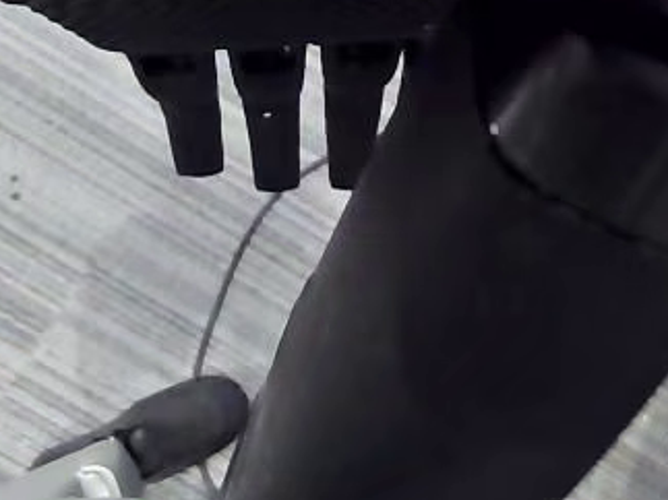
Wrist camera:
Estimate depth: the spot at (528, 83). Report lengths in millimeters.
I'd estimate 52 mm.
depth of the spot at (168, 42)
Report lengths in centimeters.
Approximately 8.3 cm.
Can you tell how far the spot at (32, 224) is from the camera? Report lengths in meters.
0.607 m.
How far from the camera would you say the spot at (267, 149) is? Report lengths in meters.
The depth is 0.161 m.
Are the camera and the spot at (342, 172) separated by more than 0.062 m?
Yes.
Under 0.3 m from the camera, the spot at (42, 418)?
No.
